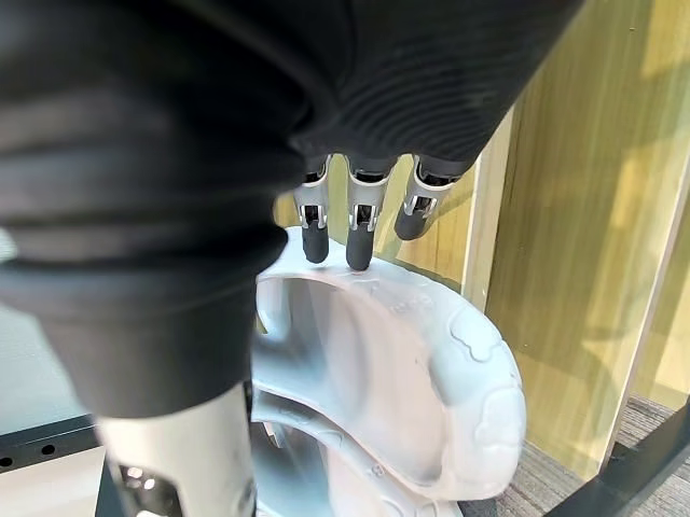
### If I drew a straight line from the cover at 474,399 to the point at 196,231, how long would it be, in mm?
117

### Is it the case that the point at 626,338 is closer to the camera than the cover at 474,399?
Nope.

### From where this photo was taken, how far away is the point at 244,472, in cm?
6.7

